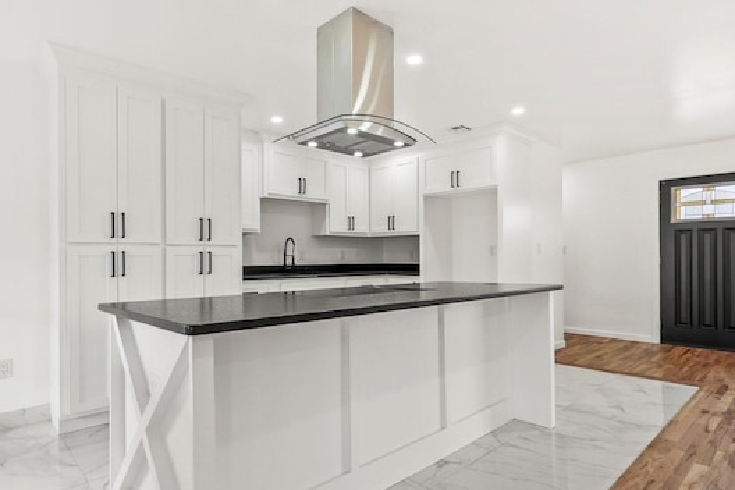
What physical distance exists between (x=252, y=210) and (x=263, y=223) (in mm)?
553

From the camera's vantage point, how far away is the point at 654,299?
604 cm

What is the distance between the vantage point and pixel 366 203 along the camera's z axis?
5.92m

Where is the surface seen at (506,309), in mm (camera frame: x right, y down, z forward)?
(928, 440, 3196)

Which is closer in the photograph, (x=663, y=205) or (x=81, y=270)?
(x=81, y=270)

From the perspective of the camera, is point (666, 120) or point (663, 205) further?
point (663, 205)

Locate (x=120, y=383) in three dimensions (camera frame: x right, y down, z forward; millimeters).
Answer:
(-1057, 592, 1939)

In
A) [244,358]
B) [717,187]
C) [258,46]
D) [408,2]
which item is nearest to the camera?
[244,358]

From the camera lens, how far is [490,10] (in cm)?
265

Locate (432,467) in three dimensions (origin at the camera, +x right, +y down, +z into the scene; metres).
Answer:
(0.34, 1.18, 2.47)

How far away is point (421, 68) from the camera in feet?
11.1

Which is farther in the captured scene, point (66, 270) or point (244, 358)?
point (66, 270)

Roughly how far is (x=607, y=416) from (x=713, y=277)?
11.2 ft

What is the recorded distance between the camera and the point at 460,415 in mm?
2760

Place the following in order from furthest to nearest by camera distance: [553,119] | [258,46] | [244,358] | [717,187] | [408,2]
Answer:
[717,187], [553,119], [258,46], [408,2], [244,358]

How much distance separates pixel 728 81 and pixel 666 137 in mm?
1741

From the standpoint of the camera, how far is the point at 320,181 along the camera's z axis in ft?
17.8

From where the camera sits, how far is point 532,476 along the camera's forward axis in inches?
93.5

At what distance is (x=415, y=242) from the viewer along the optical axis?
612 centimetres

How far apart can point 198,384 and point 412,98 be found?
3127 millimetres

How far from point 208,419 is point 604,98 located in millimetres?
4061

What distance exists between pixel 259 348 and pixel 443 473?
1.27m

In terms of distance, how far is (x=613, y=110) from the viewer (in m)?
4.47
